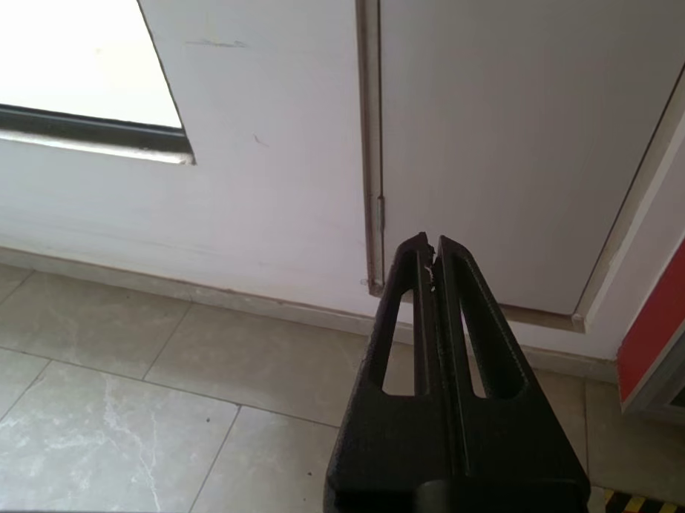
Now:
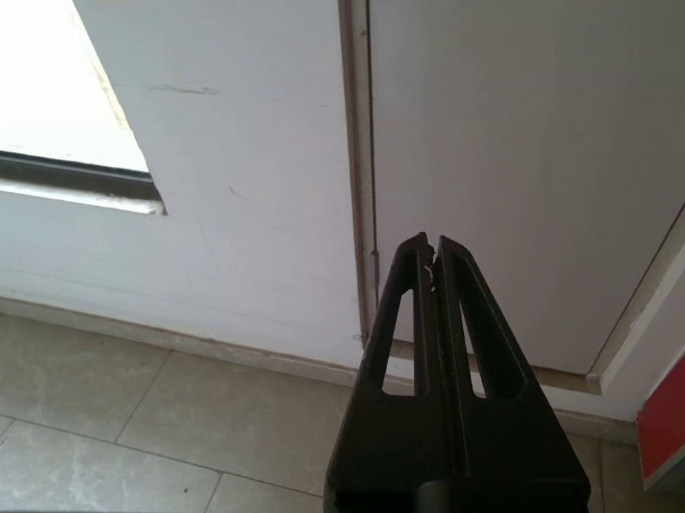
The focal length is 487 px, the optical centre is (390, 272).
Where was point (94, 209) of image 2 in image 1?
[130, 161]
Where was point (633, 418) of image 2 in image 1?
[614, 355]
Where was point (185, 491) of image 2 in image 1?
[207, 420]
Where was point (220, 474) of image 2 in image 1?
[239, 407]
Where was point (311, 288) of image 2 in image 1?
[323, 234]
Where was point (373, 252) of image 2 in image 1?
[380, 197]
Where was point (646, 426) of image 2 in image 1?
[623, 358]
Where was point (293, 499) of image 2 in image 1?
[306, 427]
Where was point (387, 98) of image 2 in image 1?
[393, 51]
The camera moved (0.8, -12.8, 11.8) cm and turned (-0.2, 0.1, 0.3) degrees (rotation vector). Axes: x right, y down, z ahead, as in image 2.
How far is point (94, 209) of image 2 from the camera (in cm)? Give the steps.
Match in image 1: (130, 161)
Lens distortion: small
Without the rotation = (130, 161) rotated by (0.2, -0.1, -0.3) degrees = (128, 160)
Disparity in y = 160 - 209 = -49 px
Pixels from centre = 160 - 272 = -112 px
Depth = (focal length * move down - pixels from centre * move ahead) / disparity = (487 * (-12.8) - (-112) * 11.8) / (-49) = (-6233.6 - (-1321.6)) / (-49) = -4912 / (-49) = 100.2 cm
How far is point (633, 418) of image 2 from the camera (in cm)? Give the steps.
Match in image 1: (614, 355)
Lens distortion: small
Without the rotation = (614, 355) rotated by (0.2, -0.1, -0.3) degrees = (613, 352)
Disparity in y = 352 - 418 = -66 px
Pixels from centre = 352 - 272 = 80 px
Depth = (focal length * move down - pixels from centre * move ahead) / disparity = (487 * (-12.8) - 80 * 11.8) / (-66) = (-6233.6 - 944) / (-66) = -7177.6 / (-66) = 108.8 cm
